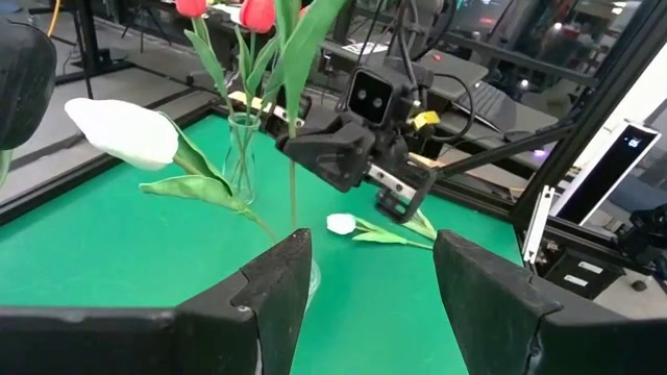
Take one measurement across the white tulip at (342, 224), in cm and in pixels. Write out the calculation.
Actual size ≈ 4.8 cm
Edge pixels: (327, 224), (355, 224)
Size in pixels = 355 - 327 = 28 px
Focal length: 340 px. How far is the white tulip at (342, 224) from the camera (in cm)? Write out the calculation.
Depth = focal length · actual size / size in pixels = 340 · 4.8 / 28 = 58.3 cm
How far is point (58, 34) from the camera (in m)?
2.856
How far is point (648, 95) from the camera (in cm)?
209.5
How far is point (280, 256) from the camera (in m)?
0.084
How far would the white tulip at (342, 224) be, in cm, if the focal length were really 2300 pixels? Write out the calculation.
Depth = focal length · actual size / size in pixels = 2300 · 4.8 / 28 = 394.3 cm
